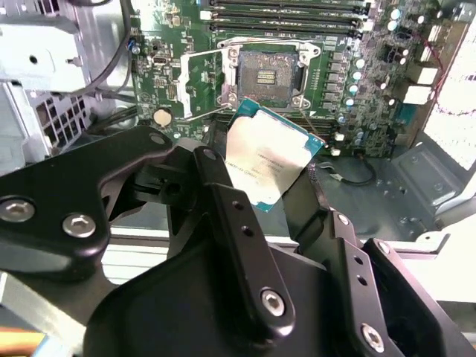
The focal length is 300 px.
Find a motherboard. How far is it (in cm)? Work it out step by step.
Location: (344, 67)
Edges: (133, 78), (436, 78)
Apparent span = 436 - 133 = 303 px
Real span ≈ 30.4 cm
Depth = focal length * real span / apparent span = 300 * 30.4 / 303 = 30.1 cm
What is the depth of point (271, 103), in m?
0.32
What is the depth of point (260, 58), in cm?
29.7
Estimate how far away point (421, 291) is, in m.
0.09
